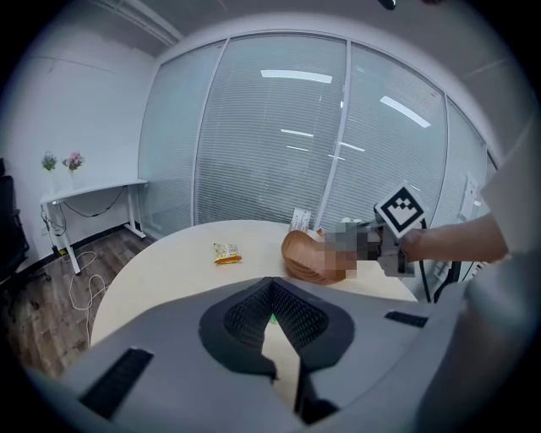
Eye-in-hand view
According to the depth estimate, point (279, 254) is 47.1 cm from the camera.
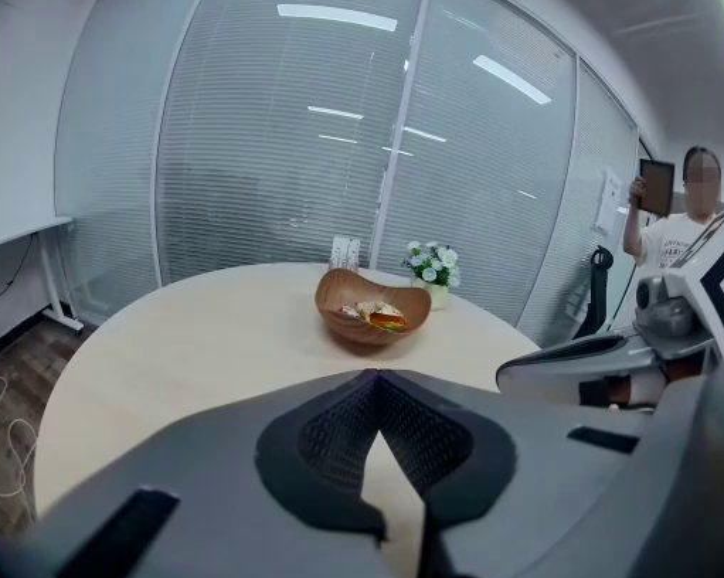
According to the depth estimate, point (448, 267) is 51.3 cm from the camera.
